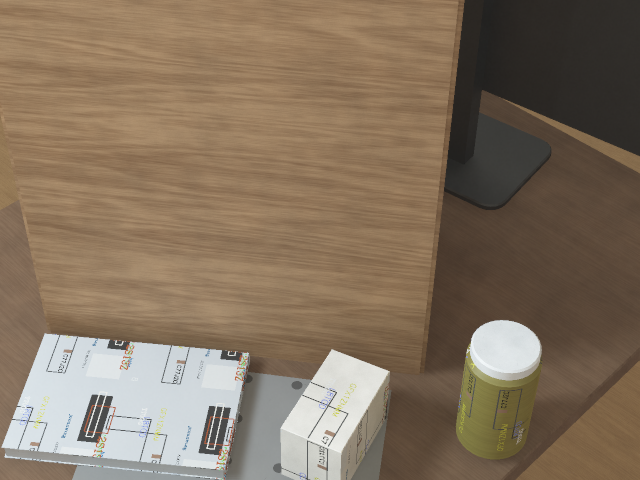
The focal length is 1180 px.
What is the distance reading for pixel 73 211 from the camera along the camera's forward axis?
1252 mm

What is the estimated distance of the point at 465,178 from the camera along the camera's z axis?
62.61 inches

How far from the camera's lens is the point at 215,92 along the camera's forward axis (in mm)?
1117

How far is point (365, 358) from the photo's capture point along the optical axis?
1347mm

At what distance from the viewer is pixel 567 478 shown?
236.7 cm

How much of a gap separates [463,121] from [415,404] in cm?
42.6

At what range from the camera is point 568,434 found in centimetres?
244.6

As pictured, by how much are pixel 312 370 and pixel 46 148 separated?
1.297 feet

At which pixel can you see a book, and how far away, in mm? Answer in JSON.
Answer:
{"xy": [129, 406], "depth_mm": 1293}

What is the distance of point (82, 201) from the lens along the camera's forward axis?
124.0cm

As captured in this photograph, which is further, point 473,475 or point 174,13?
point 473,475

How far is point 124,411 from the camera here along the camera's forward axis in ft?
4.226

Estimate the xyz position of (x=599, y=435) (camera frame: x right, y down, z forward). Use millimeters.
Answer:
(577, 403, 2445)

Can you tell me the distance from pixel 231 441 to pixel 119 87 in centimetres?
40.5

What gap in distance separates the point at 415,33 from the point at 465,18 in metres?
0.445

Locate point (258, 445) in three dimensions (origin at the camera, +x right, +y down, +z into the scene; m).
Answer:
(-0.066, 0.222, 1.279)

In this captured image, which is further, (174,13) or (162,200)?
(162,200)

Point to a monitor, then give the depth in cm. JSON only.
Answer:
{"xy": [542, 75], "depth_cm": 147.7}

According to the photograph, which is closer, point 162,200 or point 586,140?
point 162,200
